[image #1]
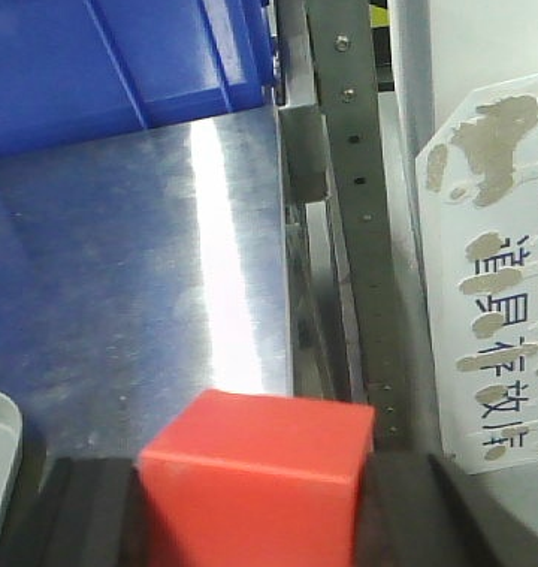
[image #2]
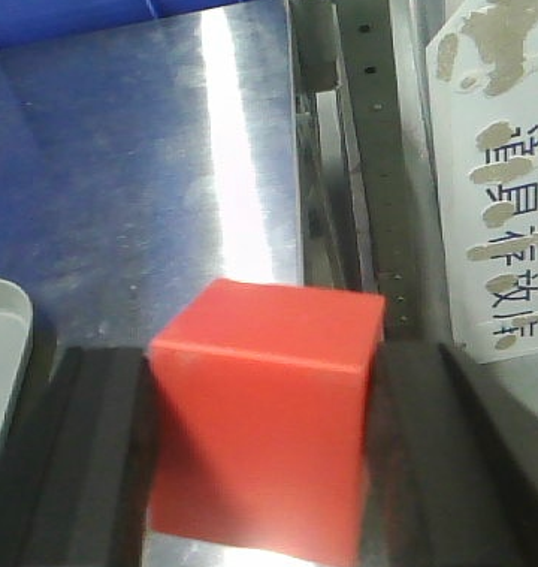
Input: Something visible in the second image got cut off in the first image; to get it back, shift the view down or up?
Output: down
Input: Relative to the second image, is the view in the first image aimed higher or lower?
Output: higher
